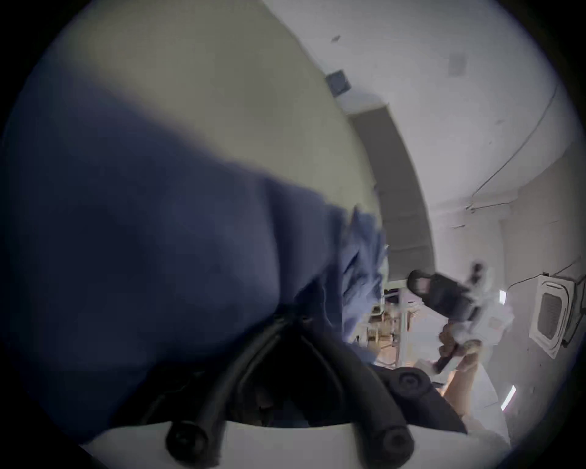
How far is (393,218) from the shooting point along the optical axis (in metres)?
0.808

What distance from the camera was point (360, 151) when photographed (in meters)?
0.793

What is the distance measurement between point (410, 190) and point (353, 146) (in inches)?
16.53

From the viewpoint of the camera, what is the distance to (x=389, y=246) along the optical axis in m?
0.808

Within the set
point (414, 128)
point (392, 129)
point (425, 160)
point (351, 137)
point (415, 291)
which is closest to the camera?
point (415, 291)

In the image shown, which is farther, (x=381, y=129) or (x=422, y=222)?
(x=381, y=129)

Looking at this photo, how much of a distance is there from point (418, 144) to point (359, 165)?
1.472m

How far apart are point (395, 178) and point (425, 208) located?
9.13 inches

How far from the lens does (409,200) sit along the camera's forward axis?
77.5cm

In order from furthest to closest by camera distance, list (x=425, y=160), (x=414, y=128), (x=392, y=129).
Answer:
(x=425, y=160) → (x=414, y=128) → (x=392, y=129)

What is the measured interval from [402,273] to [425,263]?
0.137 m

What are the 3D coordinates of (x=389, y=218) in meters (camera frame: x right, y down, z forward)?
(0.506, -0.086, 0.817)

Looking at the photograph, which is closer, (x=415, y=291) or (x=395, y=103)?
(x=415, y=291)

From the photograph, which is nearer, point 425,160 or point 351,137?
point 351,137

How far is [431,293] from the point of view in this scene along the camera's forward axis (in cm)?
17.2

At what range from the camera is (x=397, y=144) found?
32.38 inches

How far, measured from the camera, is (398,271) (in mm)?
774

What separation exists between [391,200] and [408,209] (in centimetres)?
10.6

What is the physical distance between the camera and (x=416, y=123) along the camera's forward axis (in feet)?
3.559

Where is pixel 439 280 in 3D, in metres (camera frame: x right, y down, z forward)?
(0.191, 0.059, 0.169)

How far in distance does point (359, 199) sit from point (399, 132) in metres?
0.781

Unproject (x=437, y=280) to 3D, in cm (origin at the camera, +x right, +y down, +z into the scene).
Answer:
(18.7, 5.9, 17.0)

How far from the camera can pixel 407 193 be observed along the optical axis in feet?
2.563
